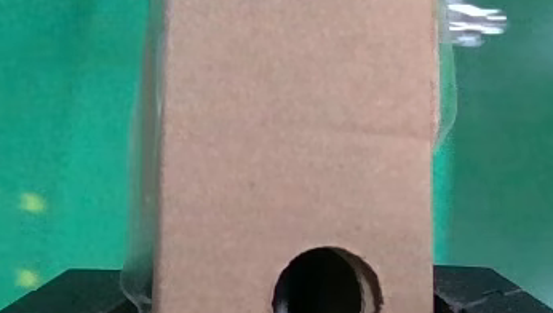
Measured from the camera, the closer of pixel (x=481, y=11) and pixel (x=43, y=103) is pixel (x=43, y=103).
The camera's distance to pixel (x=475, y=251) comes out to 61 cm.
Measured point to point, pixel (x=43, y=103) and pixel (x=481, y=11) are 40 cm apart.
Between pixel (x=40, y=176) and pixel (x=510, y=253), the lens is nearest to pixel (x=40, y=176).
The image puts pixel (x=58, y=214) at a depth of 51 cm.
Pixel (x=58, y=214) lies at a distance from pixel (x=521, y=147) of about 41 cm.
